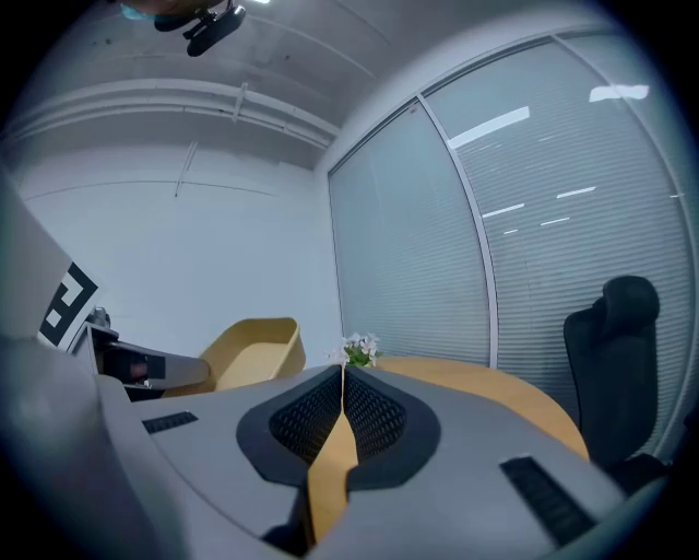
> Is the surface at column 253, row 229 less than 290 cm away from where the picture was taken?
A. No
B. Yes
B
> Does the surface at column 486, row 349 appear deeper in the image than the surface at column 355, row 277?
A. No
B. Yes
A
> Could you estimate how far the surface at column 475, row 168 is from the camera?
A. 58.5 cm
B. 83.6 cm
A
